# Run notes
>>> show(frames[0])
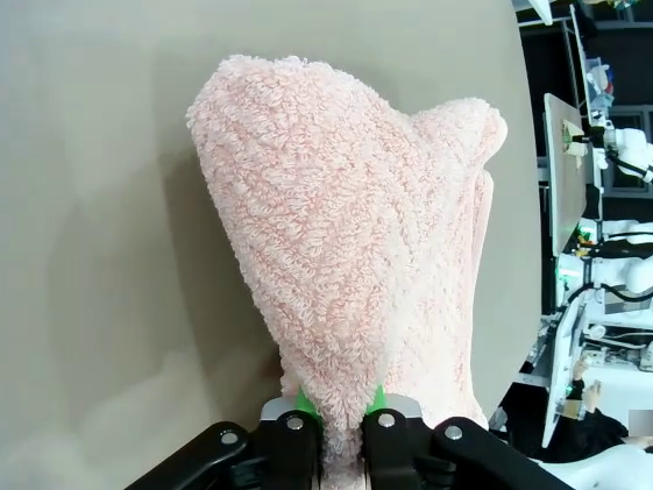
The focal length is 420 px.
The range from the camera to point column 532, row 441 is 167.3 cm.
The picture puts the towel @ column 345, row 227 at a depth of 11.8 cm.
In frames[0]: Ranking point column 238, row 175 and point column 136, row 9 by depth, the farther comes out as point column 136, row 9.
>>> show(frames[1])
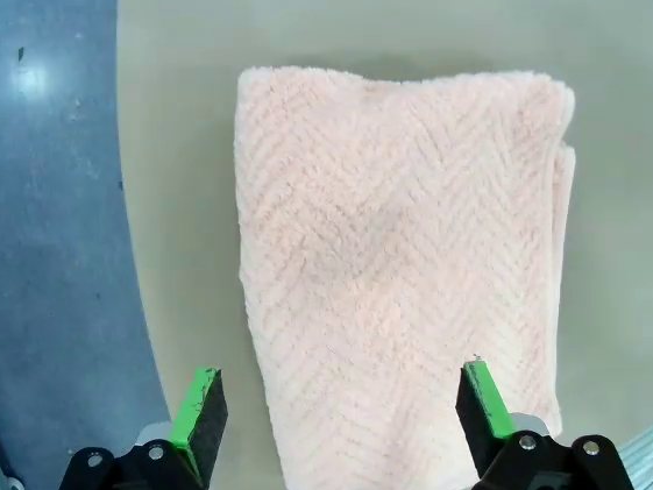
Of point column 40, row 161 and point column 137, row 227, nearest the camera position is point column 137, row 227.
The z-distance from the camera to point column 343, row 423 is 20.8 cm.
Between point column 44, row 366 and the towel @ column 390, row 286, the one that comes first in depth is the towel @ column 390, row 286.
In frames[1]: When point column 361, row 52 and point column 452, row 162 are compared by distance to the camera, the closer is point column 452, row 162.
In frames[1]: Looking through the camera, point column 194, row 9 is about 22.7 cm away.
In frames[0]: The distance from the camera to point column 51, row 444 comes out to 11.6 cm.
